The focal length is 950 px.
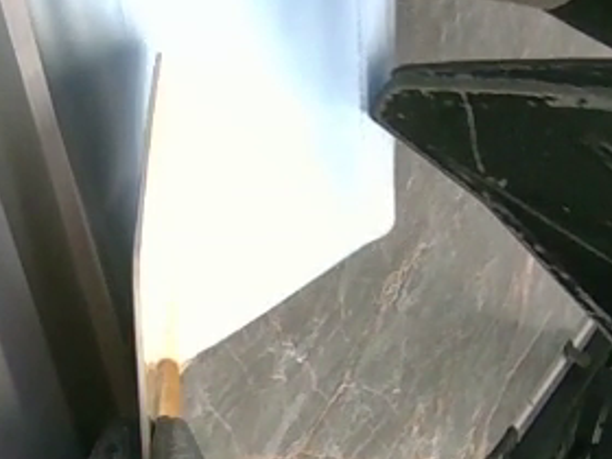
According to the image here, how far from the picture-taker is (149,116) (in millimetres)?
140

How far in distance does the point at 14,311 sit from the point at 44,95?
0.028 m

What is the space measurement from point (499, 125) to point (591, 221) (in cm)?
2.5

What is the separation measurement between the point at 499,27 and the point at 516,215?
0.109m

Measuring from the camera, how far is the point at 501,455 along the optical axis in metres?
0.380

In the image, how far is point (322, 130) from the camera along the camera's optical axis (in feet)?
0.568

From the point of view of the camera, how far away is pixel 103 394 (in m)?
0.132

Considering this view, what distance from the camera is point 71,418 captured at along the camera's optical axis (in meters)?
0.123

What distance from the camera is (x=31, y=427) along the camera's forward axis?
0.115 metres

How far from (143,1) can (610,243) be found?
9.4 centimetres

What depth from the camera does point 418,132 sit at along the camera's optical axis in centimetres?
17.7

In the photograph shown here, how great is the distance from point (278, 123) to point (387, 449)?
147 millimetres

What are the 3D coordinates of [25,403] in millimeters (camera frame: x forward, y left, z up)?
(114, 35, -22)

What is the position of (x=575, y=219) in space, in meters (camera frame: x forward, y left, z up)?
(0.177, -0.047, 0.001)

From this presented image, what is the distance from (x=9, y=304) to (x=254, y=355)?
10.0 cm

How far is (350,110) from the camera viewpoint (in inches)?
6.93

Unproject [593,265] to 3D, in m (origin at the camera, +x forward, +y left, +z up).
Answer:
(0.182, -0.051, -0.007)

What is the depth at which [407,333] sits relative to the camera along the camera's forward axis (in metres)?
0.275
